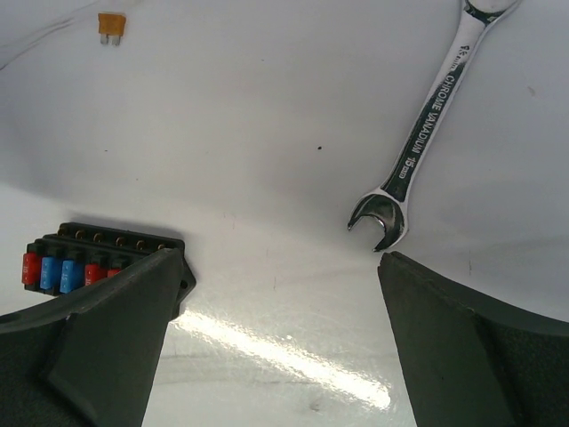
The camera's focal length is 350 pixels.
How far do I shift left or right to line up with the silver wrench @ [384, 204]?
5.9 cm right

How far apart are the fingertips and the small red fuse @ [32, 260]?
roughly 17.6 cm

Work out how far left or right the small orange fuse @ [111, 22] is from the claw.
11.2 cm left

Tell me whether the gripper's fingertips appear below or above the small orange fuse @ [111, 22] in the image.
below

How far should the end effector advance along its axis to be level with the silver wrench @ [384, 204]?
roughly 4.6 cm

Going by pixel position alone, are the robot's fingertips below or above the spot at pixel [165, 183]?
below

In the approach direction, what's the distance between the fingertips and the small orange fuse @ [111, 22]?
roughly 16.6 cm

